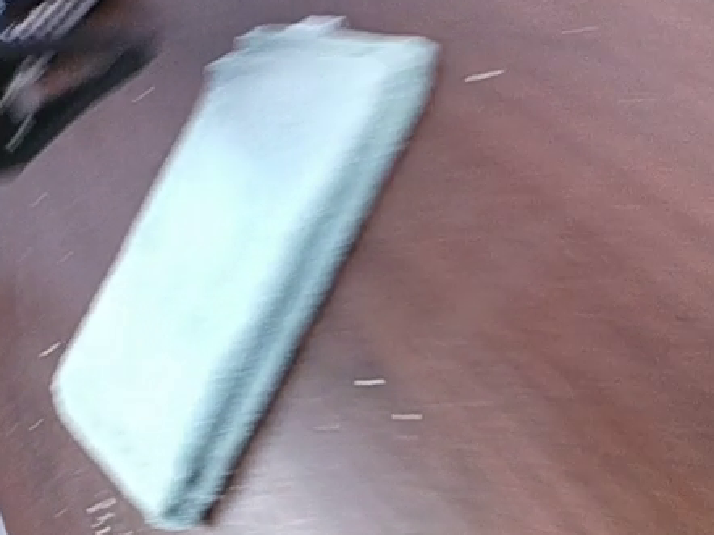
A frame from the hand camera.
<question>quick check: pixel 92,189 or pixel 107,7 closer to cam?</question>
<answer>Pixel 92,189.</answer>
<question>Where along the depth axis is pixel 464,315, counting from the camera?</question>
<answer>21.1 centimeters.</answer>
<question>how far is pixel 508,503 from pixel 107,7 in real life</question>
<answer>53.8 centimeters.</answer>
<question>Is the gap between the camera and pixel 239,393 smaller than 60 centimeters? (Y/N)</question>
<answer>Y.</answer>
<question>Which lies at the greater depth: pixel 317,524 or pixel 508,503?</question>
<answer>Pixel 317,524.</answer>
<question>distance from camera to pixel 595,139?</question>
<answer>21.1 centimeters.</answer>
